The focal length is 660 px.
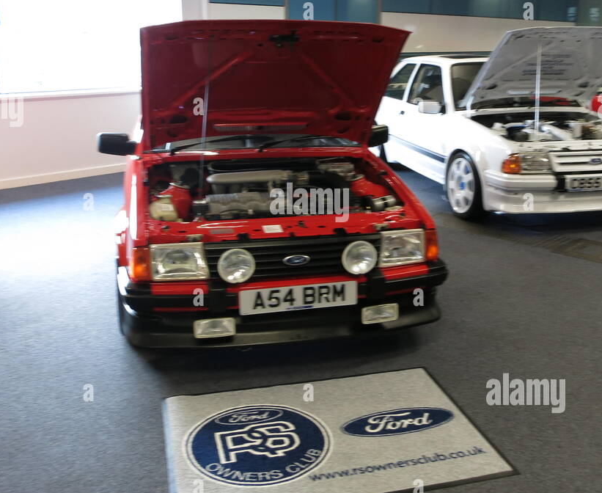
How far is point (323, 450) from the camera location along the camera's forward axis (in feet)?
8.04

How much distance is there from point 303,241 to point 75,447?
47.8 inches

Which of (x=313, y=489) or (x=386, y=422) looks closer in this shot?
(x=313, y=489)

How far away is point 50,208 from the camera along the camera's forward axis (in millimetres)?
6195

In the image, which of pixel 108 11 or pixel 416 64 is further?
pixel 108 11

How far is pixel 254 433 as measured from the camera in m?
2.56

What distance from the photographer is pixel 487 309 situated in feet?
12.4

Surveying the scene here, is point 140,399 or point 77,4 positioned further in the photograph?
point 77,4

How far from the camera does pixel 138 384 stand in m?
2.95

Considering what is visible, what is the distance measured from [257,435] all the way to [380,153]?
5.23 m

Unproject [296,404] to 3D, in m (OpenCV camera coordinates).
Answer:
(-0.02, 0.66, 2.77)

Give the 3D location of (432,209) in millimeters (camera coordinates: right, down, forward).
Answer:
(1216, -342, 6027)

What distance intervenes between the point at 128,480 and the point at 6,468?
0.46 m

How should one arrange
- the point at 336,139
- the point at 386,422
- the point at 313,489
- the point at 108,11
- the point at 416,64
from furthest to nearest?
1. the point at 108,11
2. the point at 416,64
3. the point at 336,139
4. the point at 386,422
5. the point at 313,489

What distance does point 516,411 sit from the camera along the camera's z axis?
108 inches

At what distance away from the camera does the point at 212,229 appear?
2.85m

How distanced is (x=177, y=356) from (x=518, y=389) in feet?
5.22

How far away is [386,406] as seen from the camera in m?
2.76

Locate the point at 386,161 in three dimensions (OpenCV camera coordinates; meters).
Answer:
(0.95, -0.94, 7.21)

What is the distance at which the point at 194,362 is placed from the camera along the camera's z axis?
10.3 feet

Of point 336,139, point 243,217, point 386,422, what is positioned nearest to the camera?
point 386,422

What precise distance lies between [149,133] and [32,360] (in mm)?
1264

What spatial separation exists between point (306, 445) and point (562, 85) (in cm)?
452
